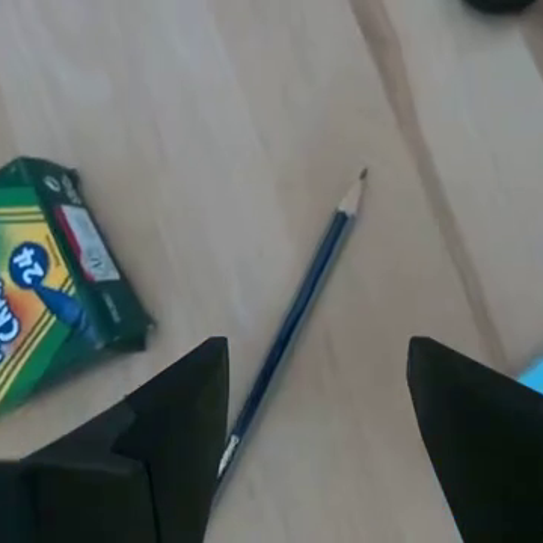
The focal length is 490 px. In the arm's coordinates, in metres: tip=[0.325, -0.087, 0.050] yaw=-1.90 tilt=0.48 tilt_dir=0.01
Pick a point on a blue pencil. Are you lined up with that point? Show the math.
Blue pencil: at (288, 329)
Spot straight below the gripper: (337, 349)
Offset right in the picture: about -0.017 m
Offset up in the picture: about 0.006 m
Picture right, in the arm's axes = (cos(yaw), sin(yaw)) = (cos(-1.90), sin(-1.90)) = (-0.323, -0.946)
Picture up, in the arm's axes = (-sin(yaw), cos(yaw)) = (0.946, -0.323)
Move = offset right * picture right + offset up * picture up = -0.017 * (-0.323, -0.946) + 0.006 * (0.946, -0.323) = (0.011, 0.014) m
Target = tip + move = (0.325, -0.087) + (0.011, 0.014) = (0.336, -0.073) m
Length of the move = sqrt(0.011^2 + 0.014^2) = 0.018 m
Lined up (within 0.02 m)? 0.018 < 0.02, so yes
